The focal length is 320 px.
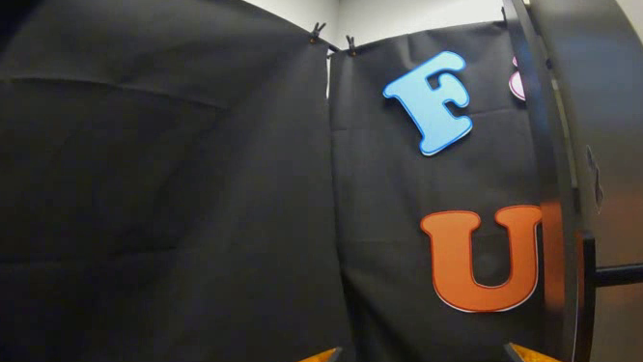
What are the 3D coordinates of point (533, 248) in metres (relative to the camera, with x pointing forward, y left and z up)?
(0.597, -0.503, -0.181)

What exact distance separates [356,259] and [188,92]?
2.148 feet

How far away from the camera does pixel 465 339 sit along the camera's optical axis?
2.117 feet

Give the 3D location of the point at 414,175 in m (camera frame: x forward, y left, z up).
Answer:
(0.796, -0.246, 0.019)

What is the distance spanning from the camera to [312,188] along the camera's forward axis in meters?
0.828

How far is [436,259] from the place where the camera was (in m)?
0.728

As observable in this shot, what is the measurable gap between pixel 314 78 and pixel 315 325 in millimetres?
779

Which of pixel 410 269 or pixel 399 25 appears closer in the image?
pixel 410 269

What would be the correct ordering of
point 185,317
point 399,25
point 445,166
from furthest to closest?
point 399,25
point 445,166
point 185,317

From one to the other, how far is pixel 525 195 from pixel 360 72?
2.124ft

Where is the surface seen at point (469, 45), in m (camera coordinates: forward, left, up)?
(0.760, -0.390, 0.472)

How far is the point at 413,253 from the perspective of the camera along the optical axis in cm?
76.1

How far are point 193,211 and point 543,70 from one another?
0.637 metres

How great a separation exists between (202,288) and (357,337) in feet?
1.676

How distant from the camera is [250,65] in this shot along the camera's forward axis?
0.726 metres

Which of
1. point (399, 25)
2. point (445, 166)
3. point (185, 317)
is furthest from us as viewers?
point (399, 25)

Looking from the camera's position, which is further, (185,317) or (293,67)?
(293,67)

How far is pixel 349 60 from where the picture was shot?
965 mm

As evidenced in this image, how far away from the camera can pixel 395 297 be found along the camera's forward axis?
0.768m

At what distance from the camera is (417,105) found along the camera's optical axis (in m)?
0.814

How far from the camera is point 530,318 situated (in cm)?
56.4

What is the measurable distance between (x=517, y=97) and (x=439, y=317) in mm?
713

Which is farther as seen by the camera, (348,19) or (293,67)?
(348,19)
